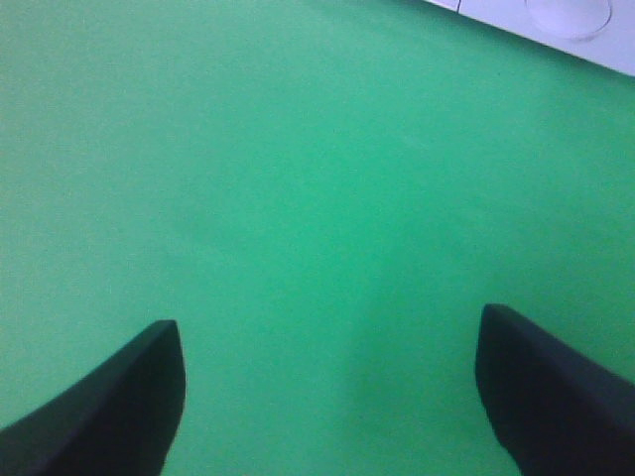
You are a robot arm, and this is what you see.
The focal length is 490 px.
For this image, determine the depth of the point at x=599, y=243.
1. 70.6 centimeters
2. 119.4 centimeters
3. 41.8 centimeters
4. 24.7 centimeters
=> 4.
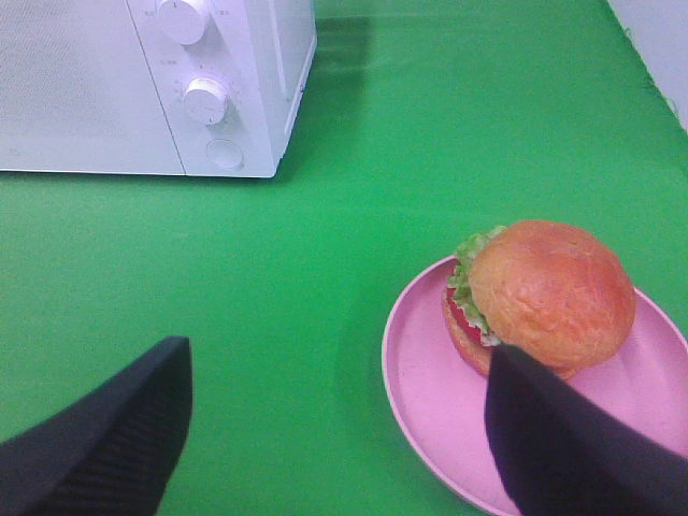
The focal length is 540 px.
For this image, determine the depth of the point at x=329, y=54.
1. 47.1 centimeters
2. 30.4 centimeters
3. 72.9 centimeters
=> 3.
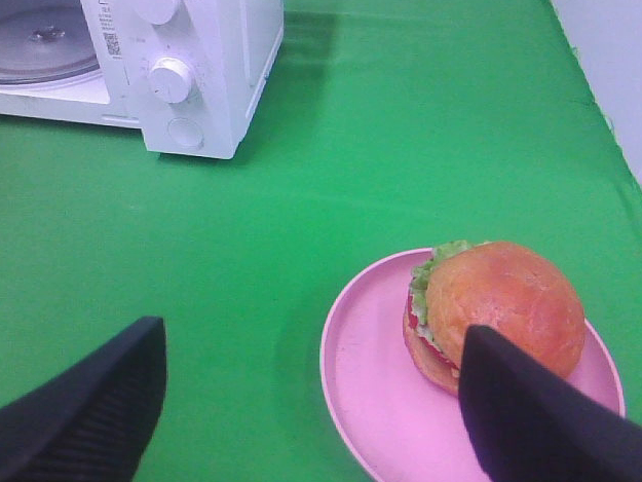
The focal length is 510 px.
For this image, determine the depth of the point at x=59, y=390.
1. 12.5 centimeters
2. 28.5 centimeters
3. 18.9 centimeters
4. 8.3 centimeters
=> 4.
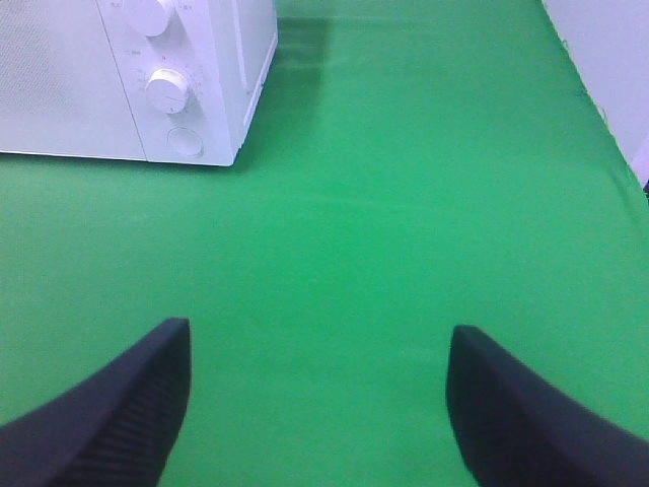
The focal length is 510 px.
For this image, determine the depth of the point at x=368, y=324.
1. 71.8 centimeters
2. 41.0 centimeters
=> 2.
